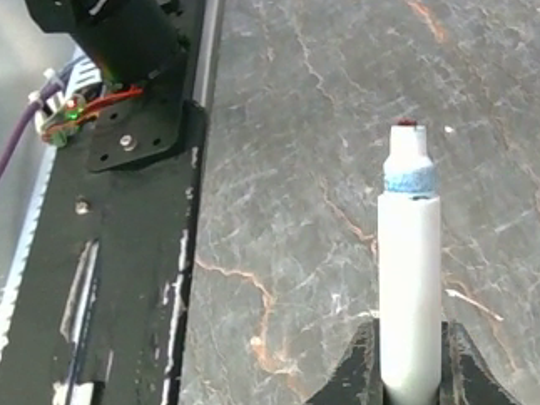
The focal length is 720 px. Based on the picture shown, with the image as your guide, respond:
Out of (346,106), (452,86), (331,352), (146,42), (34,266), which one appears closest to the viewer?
(331,352)

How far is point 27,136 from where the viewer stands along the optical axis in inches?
23.52

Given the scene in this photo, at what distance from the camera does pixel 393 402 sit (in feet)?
0.317

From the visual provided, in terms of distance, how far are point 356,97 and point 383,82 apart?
0.019 m

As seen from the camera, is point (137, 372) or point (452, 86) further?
point (452, 86)

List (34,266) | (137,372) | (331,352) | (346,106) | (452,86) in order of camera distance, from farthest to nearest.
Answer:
(34,266) → (346,106) → (452,86) → (137,372) → (331,352)

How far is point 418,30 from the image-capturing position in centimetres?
47.9

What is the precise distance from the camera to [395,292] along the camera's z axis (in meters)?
0.103

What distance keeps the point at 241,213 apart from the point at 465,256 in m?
0.147

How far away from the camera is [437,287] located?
0.338ft

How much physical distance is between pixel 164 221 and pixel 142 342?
83 mm

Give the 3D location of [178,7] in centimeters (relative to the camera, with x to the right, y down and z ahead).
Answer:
(-6.8, -15.2, 60.7)

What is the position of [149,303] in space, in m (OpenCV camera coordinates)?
(-0.066, 0.058, 0.433)

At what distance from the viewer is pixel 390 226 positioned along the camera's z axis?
102 mm

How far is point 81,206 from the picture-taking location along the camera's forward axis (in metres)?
0.508

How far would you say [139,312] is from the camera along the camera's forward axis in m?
0.433

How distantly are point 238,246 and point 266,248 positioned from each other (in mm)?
19

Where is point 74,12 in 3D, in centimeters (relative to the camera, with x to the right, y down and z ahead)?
(-11.7, -11.7, 49.3)

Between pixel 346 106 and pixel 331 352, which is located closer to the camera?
pixel 331 352

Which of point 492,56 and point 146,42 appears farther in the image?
point 146,42

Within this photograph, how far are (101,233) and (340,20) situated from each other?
21.7cm

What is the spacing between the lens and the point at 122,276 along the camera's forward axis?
45.6cm

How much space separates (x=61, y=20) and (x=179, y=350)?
0.232 metres
